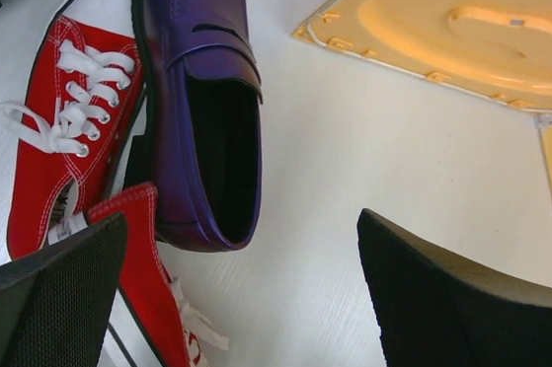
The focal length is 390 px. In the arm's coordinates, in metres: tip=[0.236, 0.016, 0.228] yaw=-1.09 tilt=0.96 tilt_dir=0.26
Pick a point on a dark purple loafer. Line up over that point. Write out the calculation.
Dark purple loafer: pixel (221, 210)
Spot straight below the gripper: (192, 206)
Error right in the image ≈ 0.030 m
Error up in the image ≈ -0.005 m
Image right, in the arm's axes = (cos(yaw), sin(yaw)) = (cos(-1.09), sin(-1.09)) = (0.462, -0.887)
Image up, in the arm's axes = (-sin(yaw), cos(yaw)) = (0.887, 0.462)
Move = error right × image right + error up × image up = 0.030 × (0.462, -0.887) + (-0.005) × (0.887, 0.462) = (0.009, -0.029) m
New position = tip + move = (0.236, 0.016) + (0.009, -0.029) = (0.245, -0.013) m
Length of the move = √(0.009² + (-0.029)²) = 0.030 m
Already lined up (within 0.02 m)? 0.030 ≥ 0.02, so no
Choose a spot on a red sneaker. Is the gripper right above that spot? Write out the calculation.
Red sneaker: pixel (72, 124)
Spot straight below the gripper: (192, 206)
Error right in the image ≈ -0.078 m
Error up in the image ≈ 0.058 m
Image right, in the arm's axes = (cos(yaw), sin(yaw)) = (cos(-1.09), sin(-1.09)) = (0.462, -0.887)
Image up, in the arm's axes = (-sin(yaw), cos(yaw)) = (0.887, 0.462)
Move = error right × image right + error up × image up = -0.078 × (0.462, -0.887) + 0.058 × (0.887, 0.462) = (0.015, 0.096) m
New position = tip + move = (0.236, 0.016) + (0.015, 0.096) = (0.251, 0.112) m
Length of the move = √(0.015² + 0.096²) = 0.097 m
Lined up (within 0.02 m)? 0.097 ≥ 0.02, so no
